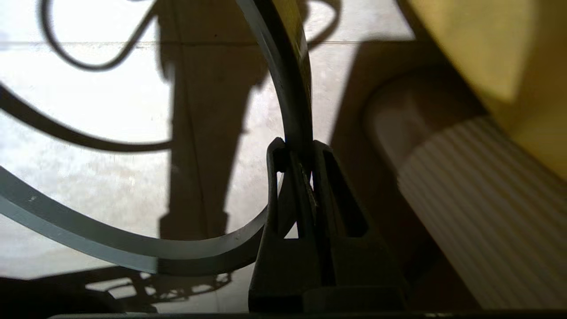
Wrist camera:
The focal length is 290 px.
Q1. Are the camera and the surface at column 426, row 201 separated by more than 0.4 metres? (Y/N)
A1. N.

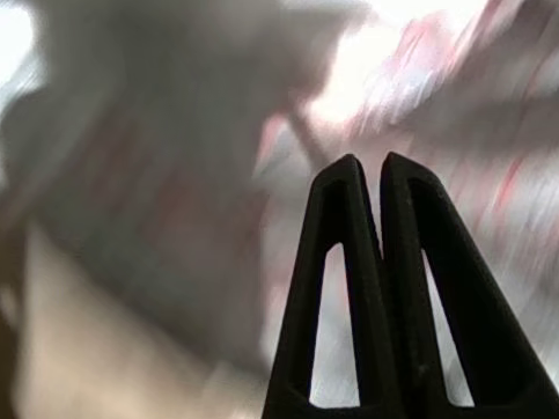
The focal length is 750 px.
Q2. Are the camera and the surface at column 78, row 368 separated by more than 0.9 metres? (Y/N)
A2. N.

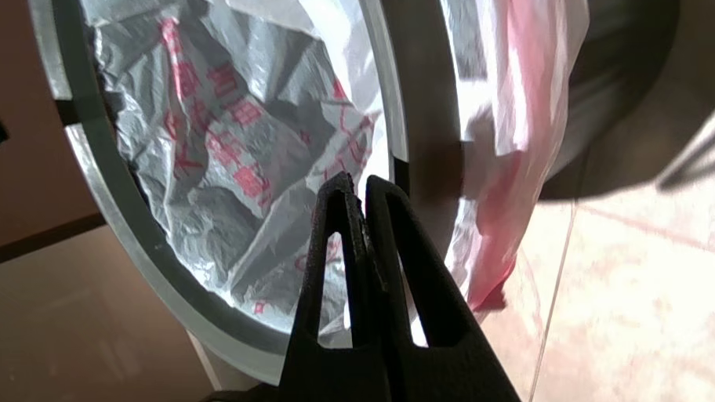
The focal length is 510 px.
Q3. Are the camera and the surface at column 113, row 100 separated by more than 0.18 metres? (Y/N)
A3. Y.

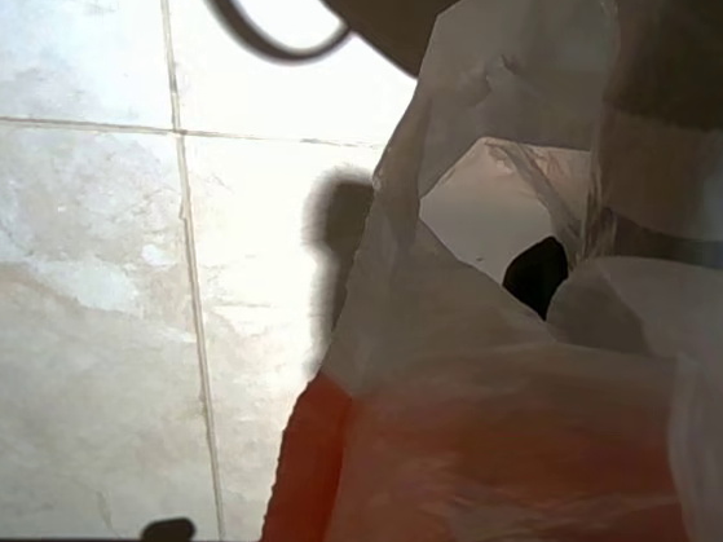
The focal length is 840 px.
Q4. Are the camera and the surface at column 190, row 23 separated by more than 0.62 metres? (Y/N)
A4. N.

